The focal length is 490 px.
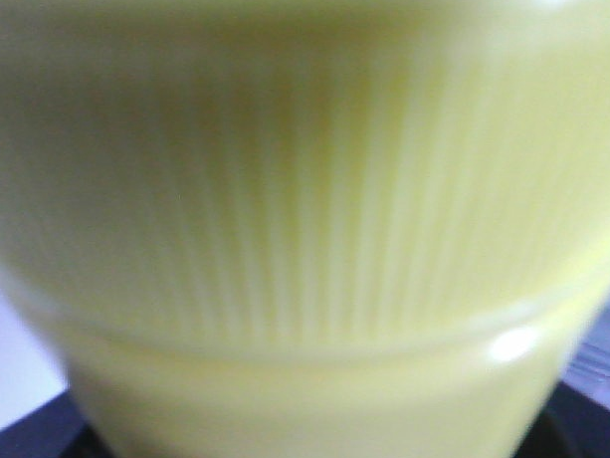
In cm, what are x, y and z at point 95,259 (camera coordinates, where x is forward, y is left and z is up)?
(6.5, 2.8, -0.4)

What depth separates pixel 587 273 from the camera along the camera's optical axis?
11.2cm

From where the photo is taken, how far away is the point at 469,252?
0.075m

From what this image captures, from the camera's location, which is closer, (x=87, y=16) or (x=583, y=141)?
(x=87, y=16)

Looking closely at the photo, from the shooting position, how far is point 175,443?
0.067 m

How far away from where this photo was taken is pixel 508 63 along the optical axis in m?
0.066

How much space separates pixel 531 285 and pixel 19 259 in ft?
0.287

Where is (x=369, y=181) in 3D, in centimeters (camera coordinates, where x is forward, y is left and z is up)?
(5.9, -0.8, 0.6)

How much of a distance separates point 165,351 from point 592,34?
0.251 ft

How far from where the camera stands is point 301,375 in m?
0.058

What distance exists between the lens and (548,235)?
0.094 metres

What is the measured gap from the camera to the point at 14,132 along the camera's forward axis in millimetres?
60

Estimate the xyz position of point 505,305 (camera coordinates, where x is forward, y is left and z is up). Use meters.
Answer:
(0.086, -0.034, -0.013)

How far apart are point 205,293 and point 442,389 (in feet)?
0.138

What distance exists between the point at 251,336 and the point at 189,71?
35 millimetres

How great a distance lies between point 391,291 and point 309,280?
0.012 metres

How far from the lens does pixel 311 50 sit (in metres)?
0.055

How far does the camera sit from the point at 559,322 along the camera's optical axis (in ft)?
0.352

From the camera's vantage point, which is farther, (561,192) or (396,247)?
(561,192)
